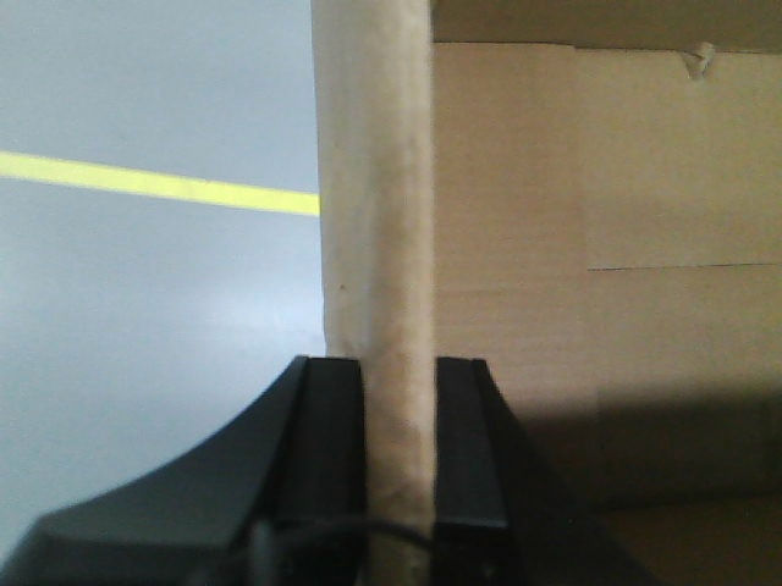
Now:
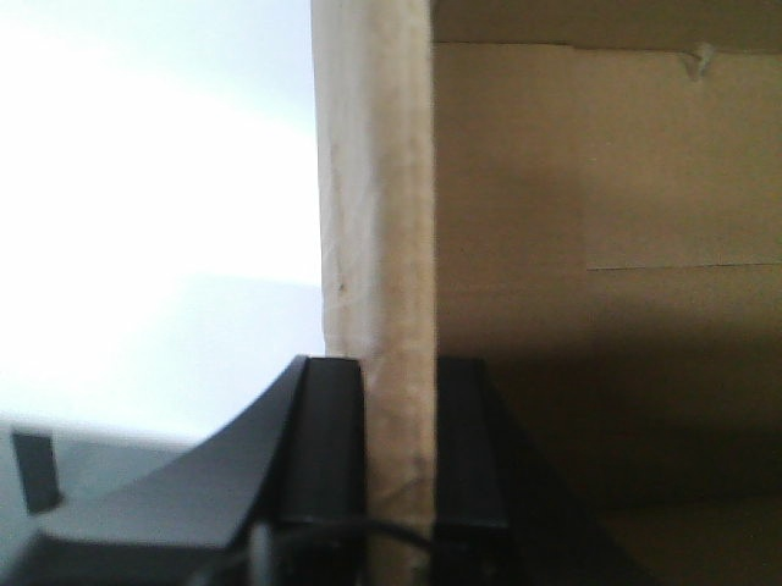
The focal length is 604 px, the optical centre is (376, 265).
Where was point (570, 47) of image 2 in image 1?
[566, 46]
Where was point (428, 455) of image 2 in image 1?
moved
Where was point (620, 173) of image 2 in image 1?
[616, 172]
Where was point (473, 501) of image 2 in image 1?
on the gripper
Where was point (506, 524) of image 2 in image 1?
on the gripper
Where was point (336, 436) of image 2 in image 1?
on the gripper
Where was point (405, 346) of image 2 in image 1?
moved
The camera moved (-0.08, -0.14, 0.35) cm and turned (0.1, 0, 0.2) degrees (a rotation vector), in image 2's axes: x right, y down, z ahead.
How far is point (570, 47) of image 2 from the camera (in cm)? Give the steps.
In image 1: (566, 46)
Lens distortion: small
Without the rotation = (566, 46) rotated by (-0.1, 0, -0.2) degrees = (565, 47)
Parallax in x = 565 - 570 = -5 px, too small to triangulate
Depth by eye: about 33.0 cm
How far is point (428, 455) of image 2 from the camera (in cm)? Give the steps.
In image 1: it moved, so can't triangulate
Depth by eye: about 8.2 cm
